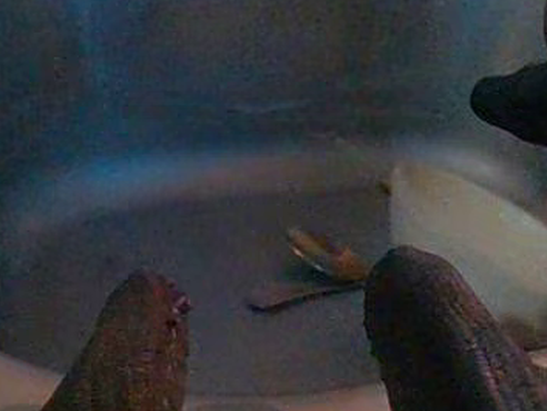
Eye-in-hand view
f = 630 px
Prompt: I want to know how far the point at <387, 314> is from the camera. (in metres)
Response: 0.093 metres

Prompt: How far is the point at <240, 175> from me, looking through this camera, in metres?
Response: 0.514 metres

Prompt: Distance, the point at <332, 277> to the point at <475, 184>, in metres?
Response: 0.165 metres

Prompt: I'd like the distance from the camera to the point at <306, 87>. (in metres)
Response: 0.514 metres

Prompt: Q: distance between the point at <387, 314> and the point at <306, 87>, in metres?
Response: 0.434 metres

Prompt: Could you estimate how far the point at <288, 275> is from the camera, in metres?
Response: 0.442 metres

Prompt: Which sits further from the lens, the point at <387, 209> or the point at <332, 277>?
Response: the point at <387, 209>

